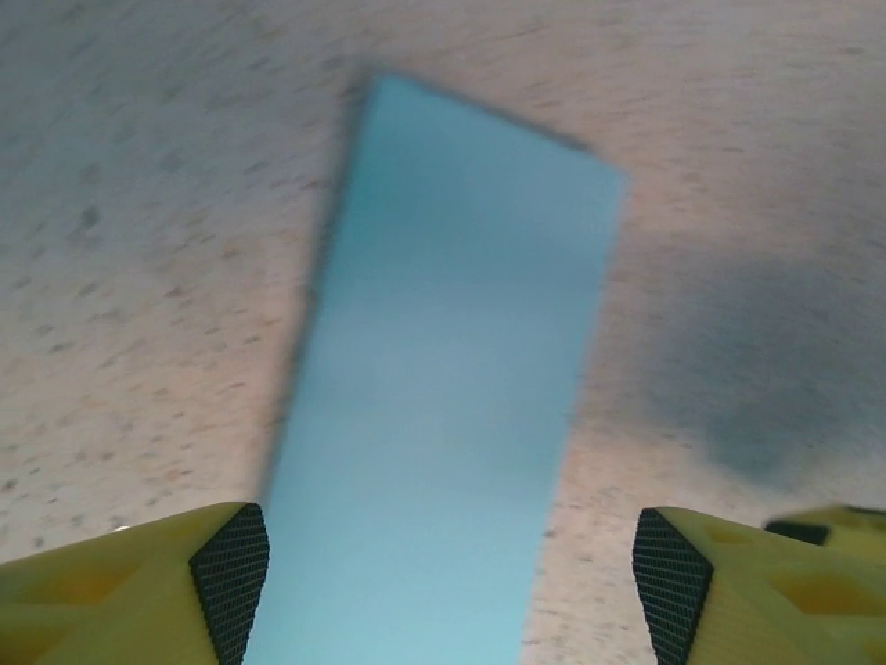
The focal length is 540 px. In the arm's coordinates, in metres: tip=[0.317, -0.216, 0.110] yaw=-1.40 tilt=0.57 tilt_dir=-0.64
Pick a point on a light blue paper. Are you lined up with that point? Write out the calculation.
Light blue paper: pixel (413, 478)
Going straight down, the gripper lands at: (331, 411)
Error right in the image ≈ 0.029 m
Error up in the image ≈ -0.026 m
Image right, in the arm's axes = (cos(yaw), sin(yaw)) = (cos(-1.40), sin(-1.40)) = (0.170, -0.985)
Image up, in the arm's axes = (-sin(yaw), cos(yaw)) = (0.985, 0.170)
Move = error right × image right + error up × image up = 0.029 × (0.170, -0.985) + (-0.026) × (0.985, 0.170) = (-0.021, -0.033) m
Goal = tip + move = (0.317, -0.216) + (-0.021, -0.033) = (0.296, -0.249) m
Length of the move = √((-0.021)² + (-0.033)²) = 0.039 m
Lined up (within 0.02 m)? 0.039 ≥ 0.02, so no
